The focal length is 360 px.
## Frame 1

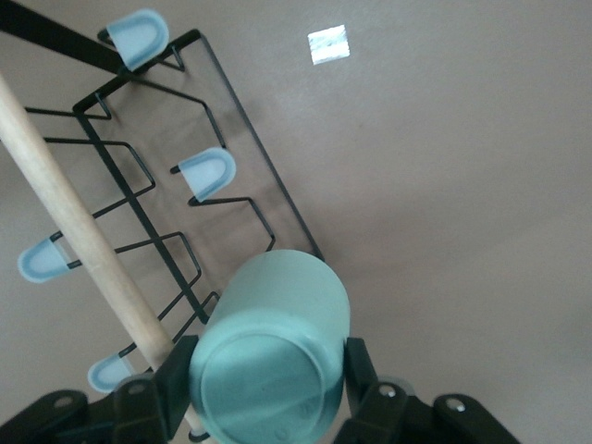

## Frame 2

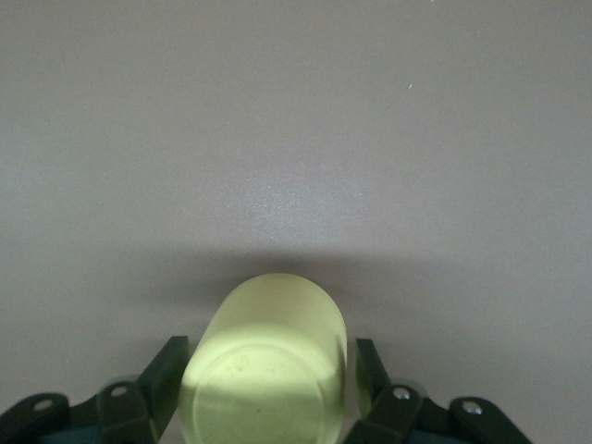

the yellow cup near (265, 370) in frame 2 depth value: 0.119 m
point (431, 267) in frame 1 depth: 0.326 m
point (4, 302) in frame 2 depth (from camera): 0.203 m
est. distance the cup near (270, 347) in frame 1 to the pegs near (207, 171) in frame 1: 0.087 m
